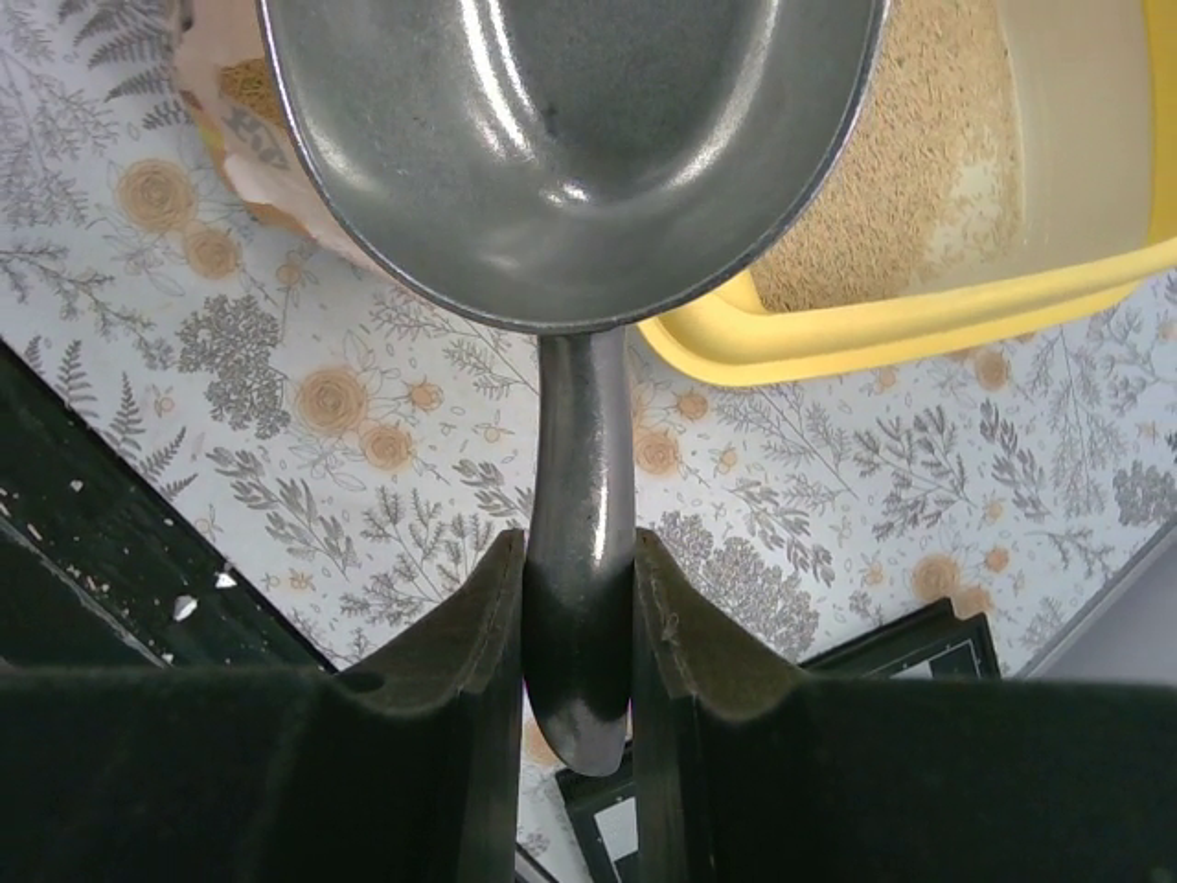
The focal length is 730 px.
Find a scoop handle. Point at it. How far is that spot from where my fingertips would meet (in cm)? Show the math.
Where the fingertips would meet: at (582, 542), depth: about 14.9 cm
Scoop handle: at (578, 574), depth: about 12.0 cm
Ahead = object depth - fingertip depth = 12.0 - 14.9 = -2.9 cm
Right of the fingertips: about 0.0 cm
Down from the fingertips: about 0.2 cm
Straight-line distance = sqrt(ahead^2 + right^2 + down^2) = sqrt((-2.9)^2 + 0.0^2 + 0.2^2) = 2.9 cm
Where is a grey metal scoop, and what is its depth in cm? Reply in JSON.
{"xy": [561, 166], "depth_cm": 12.1}
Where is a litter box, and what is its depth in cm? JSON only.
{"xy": [1093, 63], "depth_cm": 46.3}
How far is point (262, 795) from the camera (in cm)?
3.6
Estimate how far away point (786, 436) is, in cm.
49.9
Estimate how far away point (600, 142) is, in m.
0.119
